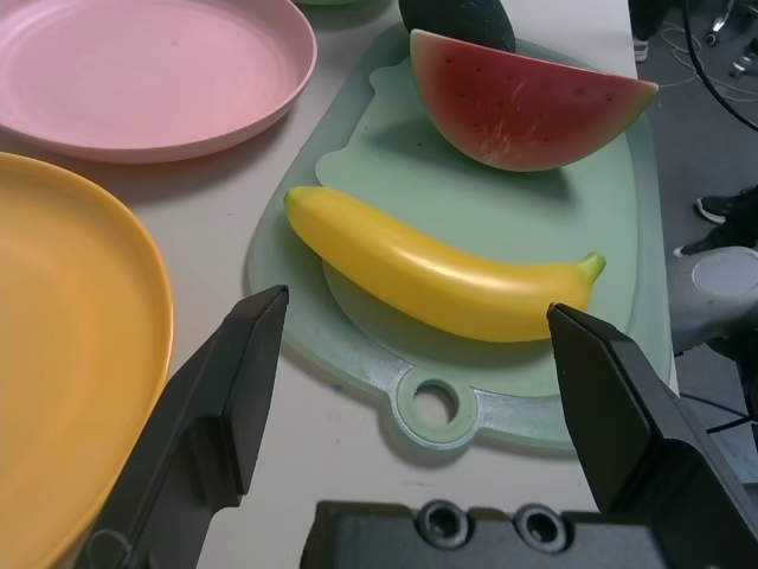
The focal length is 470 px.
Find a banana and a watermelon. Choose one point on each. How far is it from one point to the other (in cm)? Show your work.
Banana: pixel (475, 296), depth ≈ 20.4 cm
Watermelon: pixel (519, 113), depth ≈ 27.3 cm
Offset across the image ≈ 11.4 cm
Depth offset = 27.3 - 20.4 = 6.9 cm
Total distance = √(offset across the image² + depth offset²) = √(11.4² + 6.9²) = 13.3 cm
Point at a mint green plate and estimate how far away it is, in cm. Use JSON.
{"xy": [575, 210], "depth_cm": 28.8}
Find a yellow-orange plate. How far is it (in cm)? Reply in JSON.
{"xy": [85, 291], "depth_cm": 20.4}
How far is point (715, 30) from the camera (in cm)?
224.8
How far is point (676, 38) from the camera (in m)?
2.222
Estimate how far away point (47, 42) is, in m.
0.286
